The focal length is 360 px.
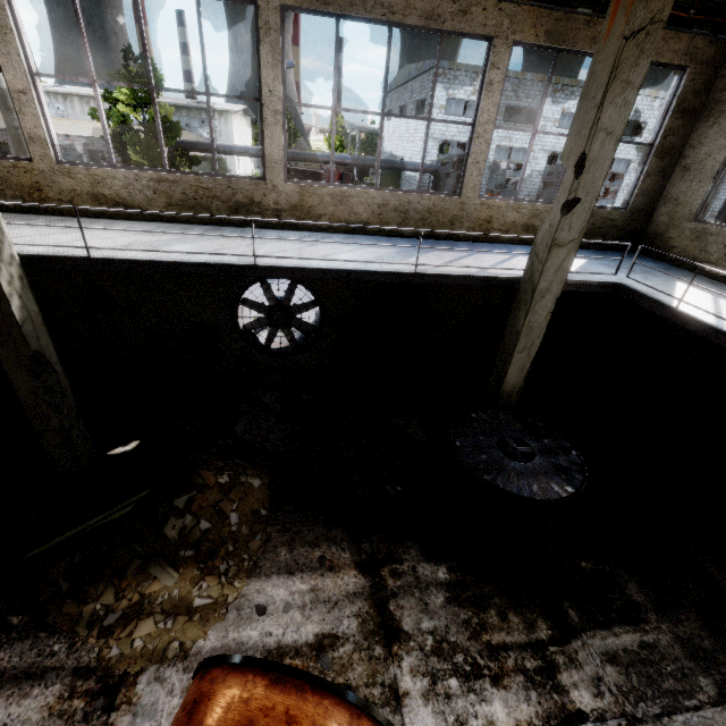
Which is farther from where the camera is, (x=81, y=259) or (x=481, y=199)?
(x=481, y=199)

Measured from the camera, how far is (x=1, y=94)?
9.41 meters

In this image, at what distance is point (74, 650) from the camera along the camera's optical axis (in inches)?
181

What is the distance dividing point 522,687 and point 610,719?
105 cm

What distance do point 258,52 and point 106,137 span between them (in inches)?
123

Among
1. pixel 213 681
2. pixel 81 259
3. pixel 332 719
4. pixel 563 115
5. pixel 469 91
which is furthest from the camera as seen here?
pixel 563 115

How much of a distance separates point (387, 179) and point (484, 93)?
93.2ft

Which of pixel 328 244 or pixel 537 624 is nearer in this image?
pixel 537 624

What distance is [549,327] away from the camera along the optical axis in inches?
389

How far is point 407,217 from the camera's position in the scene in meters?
7.91

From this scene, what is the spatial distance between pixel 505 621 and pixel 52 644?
6.09 m

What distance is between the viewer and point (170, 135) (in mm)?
19984

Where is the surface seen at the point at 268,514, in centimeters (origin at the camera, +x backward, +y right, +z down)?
(-647, -169, 270)

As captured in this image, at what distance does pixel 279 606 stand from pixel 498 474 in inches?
146

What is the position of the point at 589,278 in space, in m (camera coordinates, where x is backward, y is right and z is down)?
(-6.57, 4.10, -1.53)

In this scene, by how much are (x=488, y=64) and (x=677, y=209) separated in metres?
5.26

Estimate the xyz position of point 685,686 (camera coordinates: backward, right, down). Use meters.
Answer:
(-4.84, 4.30, 4.31)

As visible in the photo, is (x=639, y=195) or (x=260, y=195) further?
(x=639, y=195)

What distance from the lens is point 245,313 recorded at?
938 cm

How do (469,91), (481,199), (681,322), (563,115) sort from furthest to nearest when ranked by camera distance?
(563,115)
(469,91)
(481,199)
(681,322)

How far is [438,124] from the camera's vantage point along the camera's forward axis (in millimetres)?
26531

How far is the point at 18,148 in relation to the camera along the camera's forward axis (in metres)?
10.0

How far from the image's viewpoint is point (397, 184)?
34.1 meters
